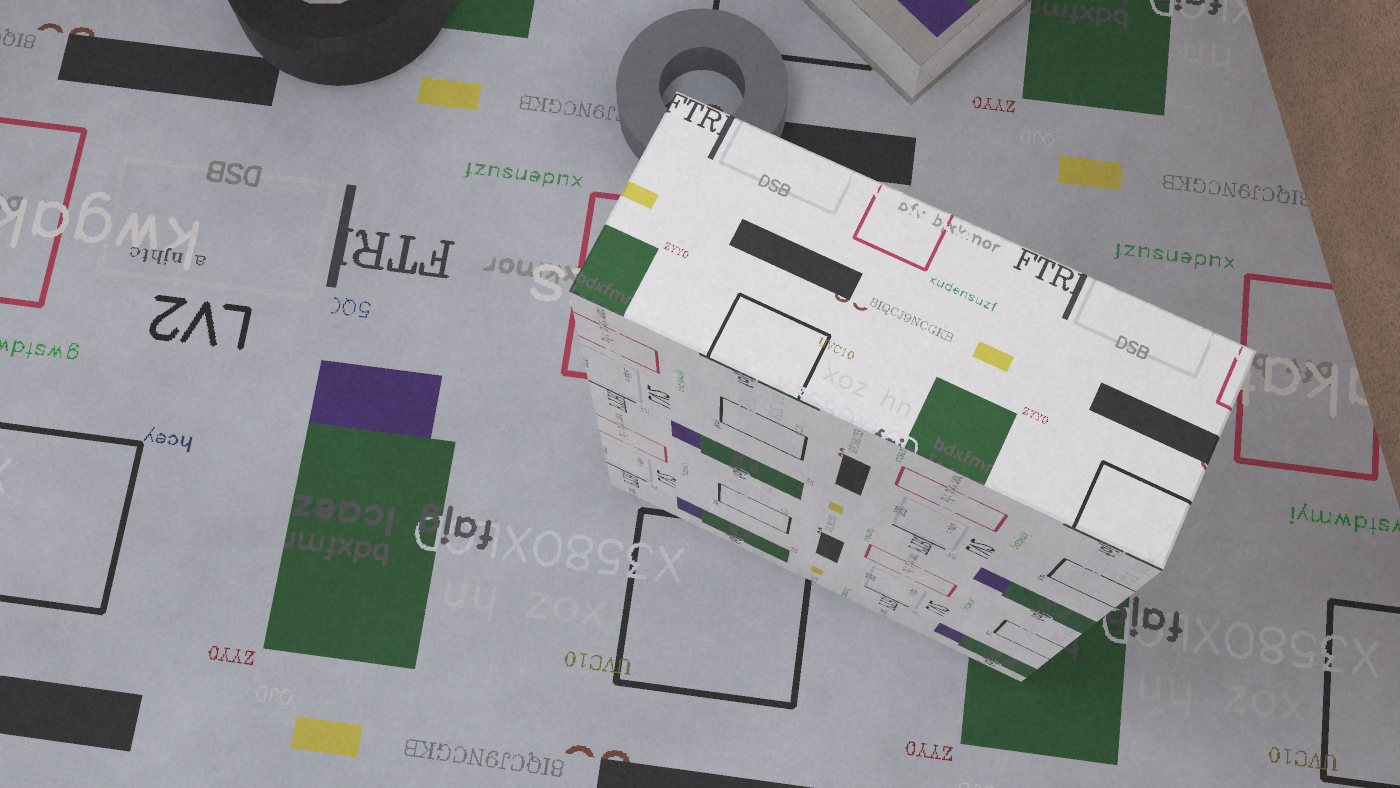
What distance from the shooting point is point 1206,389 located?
450 mm

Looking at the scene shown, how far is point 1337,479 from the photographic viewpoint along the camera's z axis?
2.160ft

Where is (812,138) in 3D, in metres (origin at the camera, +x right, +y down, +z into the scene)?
(0.043, -0.097, 0.696)

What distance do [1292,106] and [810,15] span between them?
0.184 metres

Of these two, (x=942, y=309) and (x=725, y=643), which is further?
(x=725, y=643)

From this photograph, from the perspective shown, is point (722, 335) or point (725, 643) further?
point (725, 643)

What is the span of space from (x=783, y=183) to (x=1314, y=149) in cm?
29.2

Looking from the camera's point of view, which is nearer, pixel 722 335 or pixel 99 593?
pixel 722 335

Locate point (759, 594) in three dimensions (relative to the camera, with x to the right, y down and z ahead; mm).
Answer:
(21, 71, 648)

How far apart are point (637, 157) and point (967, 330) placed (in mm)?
266

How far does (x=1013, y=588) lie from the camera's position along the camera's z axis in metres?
0.523

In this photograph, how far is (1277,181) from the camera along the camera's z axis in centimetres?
69.0

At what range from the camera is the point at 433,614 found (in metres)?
0.646

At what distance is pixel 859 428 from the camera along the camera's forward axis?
1.473 feet

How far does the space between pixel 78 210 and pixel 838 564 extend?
31.7cm

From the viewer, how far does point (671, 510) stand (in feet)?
2.132

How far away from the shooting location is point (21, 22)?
71.1 centimetres

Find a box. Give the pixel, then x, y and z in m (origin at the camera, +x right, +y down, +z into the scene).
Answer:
[890,392], at (0.047, 0.000, 0.450)
